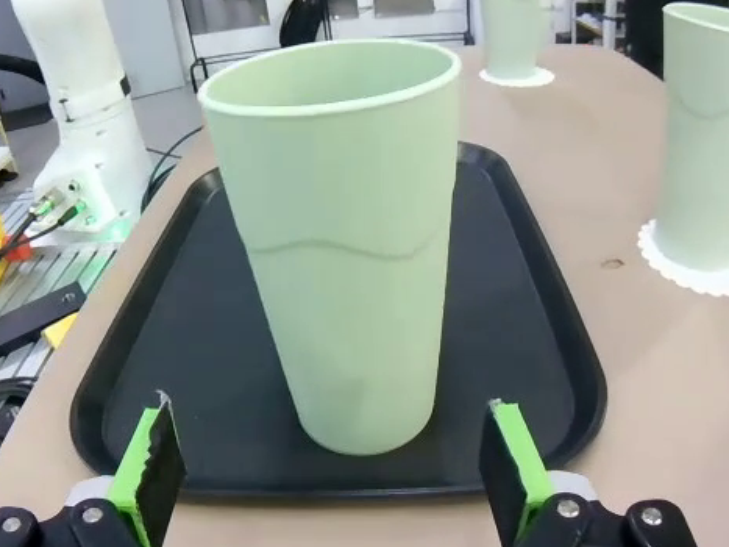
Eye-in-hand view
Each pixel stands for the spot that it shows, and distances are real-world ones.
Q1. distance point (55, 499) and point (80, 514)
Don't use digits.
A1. Eighteen centimetres.

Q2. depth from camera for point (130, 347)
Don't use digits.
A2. Thirty-one centimetres.

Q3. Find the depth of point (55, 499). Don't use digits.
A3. Twenty-three centimetres.

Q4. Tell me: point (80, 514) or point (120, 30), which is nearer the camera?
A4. Point (80, 514).

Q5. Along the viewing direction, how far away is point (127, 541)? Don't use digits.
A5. Eight centimetres.

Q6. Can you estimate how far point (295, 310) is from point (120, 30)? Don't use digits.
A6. Four hundred twenty-seven centimetres.

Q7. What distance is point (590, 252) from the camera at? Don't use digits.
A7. Thirty-six centimetres.

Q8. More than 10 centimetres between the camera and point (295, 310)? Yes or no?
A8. Yes.

